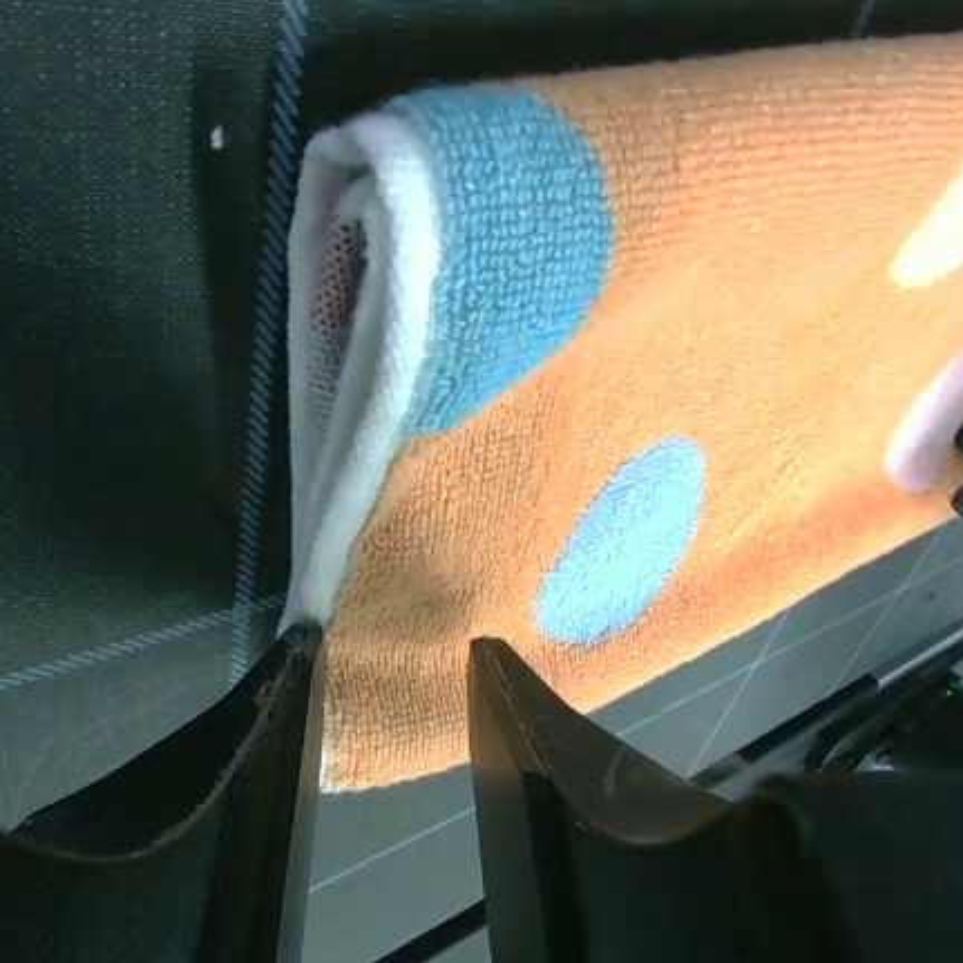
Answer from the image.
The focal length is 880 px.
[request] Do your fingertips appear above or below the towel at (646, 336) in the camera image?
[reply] The fingertips appear below the towel at (646, 336) in the camera image.
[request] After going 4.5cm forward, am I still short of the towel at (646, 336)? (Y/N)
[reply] N
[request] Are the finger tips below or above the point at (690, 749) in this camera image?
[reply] The finger tips appear above the point at (690, 749) in the camera image.
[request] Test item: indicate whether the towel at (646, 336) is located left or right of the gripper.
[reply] The towel at (646, 336) lies to the gripper's right.
